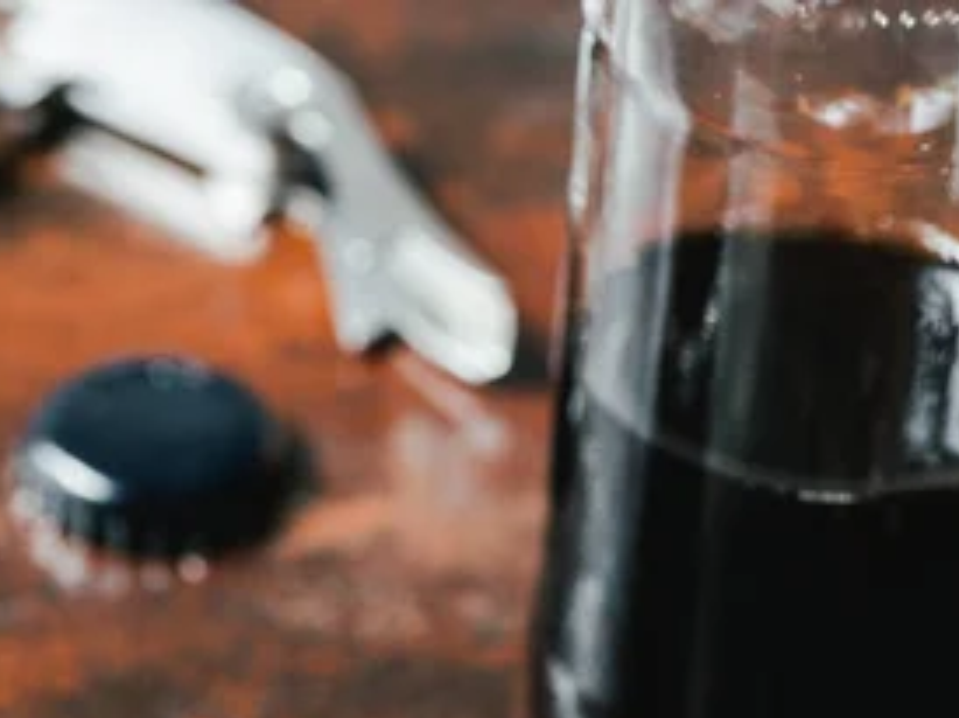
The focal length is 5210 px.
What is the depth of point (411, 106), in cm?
70.7
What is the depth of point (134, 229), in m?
0.685
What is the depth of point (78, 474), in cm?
62.8
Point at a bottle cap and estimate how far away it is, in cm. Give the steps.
Location: (155, 460)
Opposite edges: (19, 453), (295, 467)
Size in the image = √((295 - 19)² + (467 - 453)²) = 276 px
Actual size ≈ 3.4 cm
Depth = focal length · actual size / size in the image = 5210 · 3.4 / 276 = 64.2 cm
